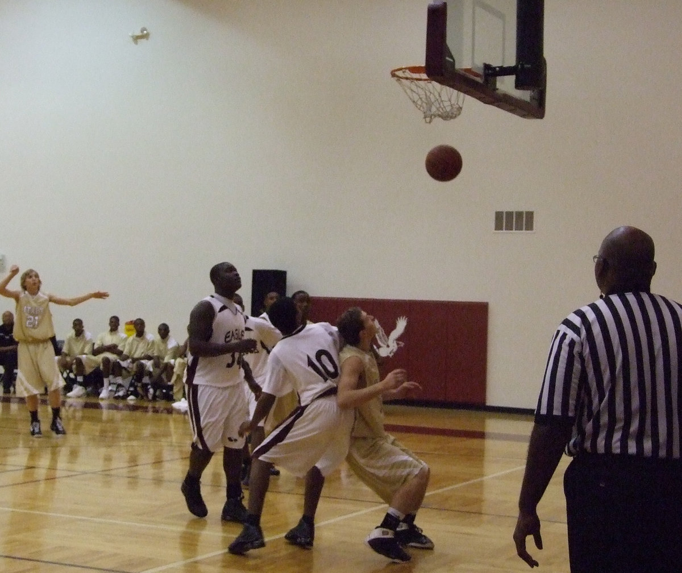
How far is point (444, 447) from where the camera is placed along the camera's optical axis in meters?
11.1

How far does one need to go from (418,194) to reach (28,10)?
9358 mm

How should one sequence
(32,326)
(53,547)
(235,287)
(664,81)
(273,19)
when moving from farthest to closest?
(273,19) > (664,81) > (32,326) > (235,287) > (53,547)

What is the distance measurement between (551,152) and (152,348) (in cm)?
742

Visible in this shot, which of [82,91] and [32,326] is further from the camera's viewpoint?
[82,91]

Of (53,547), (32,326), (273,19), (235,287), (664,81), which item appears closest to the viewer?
(53,547)

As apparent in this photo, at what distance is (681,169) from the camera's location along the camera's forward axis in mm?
13969

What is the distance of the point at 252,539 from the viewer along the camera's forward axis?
569cm

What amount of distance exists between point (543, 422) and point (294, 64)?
47.3 ft

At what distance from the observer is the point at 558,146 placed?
14.7 m

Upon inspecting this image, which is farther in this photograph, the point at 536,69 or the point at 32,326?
the point at 32,326

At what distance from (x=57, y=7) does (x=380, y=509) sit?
1509 cm

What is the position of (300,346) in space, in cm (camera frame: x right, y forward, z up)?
(-26, 607, -38)

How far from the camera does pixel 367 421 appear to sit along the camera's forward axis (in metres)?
6.11

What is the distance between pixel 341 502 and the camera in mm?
7539

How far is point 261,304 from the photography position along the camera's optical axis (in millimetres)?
16250

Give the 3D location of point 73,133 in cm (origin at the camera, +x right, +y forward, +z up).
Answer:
(-524, 1881, 299)

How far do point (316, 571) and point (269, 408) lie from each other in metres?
1.12

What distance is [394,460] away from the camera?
5.97m

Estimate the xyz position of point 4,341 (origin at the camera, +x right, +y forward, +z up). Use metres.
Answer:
(-5.87, 16.80, -0.96)

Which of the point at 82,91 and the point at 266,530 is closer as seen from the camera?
the point at 266,530

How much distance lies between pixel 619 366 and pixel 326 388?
10.4ft

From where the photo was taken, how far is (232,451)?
6.90 m
